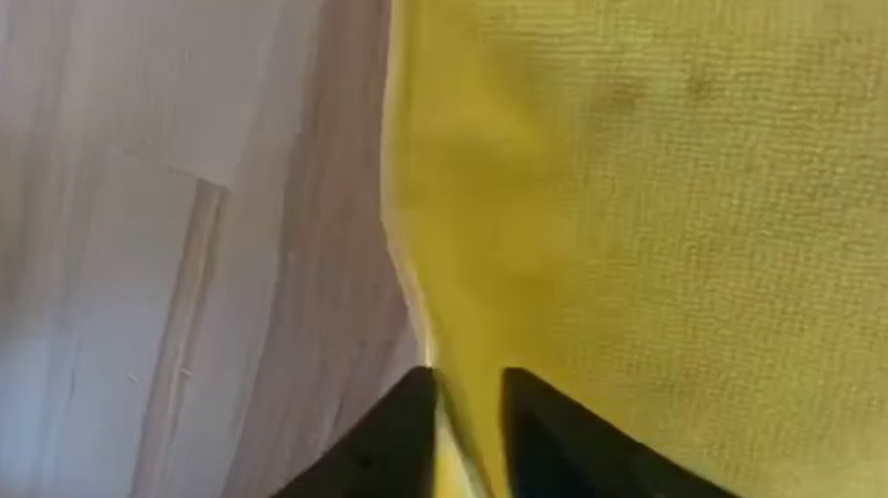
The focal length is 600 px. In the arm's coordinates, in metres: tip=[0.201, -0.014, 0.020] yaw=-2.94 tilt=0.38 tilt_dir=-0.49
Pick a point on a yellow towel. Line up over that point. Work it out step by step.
Yellow towel: at (698, 161)
Where the gripper would land: (502, 365)
Gap right in the picture ≈ 0.040 m
Gap up in the picture ≈ 0.044 m
Picture right, in the arm's axes = (cos(yaw), sin(yaw)) = (cos(-2.94), sin(-2.94)) = (-0.980, -0.200)
Picture up, in the arm's axes = (-sin(yaw), cos(yaw)) = (0.200, -0.980)
Move = gap right × picture right + gap up × picture up = 0.040 × (-0.980, -0.200) + 0.044 × (0.200, -0.980) = (-0.030, -0.051) m
New position = tip + move = (0.201, -0.014) + (-0.030, -0.051) = (0.171, -0.065) m
Length of the move = √((-0.030)² + (-0.051)²) = 0.059 m
Already lined up (within 0.02 m)? 0.059 ≥ 0.02, so no
